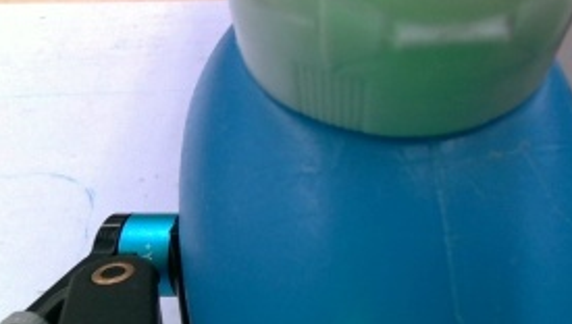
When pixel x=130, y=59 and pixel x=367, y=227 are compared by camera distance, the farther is pixel x=130, y=59.
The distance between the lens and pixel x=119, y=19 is 386 mm.
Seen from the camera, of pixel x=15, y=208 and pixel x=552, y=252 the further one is pixel x=15, y=208.
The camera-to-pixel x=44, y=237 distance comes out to 246 mm.
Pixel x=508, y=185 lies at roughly 66 mm from the camera.
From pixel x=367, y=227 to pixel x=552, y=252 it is 28 mm.
